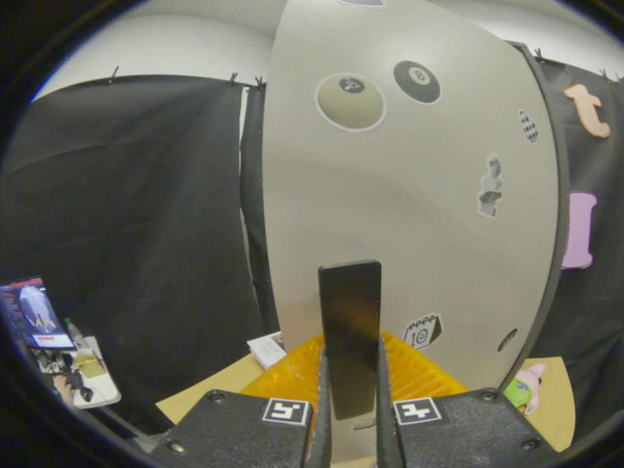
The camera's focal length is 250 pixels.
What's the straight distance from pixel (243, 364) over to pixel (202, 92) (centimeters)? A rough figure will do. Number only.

144

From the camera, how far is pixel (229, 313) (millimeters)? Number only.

1192

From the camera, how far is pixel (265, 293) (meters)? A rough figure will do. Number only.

1.26

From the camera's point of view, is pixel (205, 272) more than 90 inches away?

no

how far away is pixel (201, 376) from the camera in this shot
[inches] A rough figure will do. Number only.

43

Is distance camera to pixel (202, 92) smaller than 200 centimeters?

yes

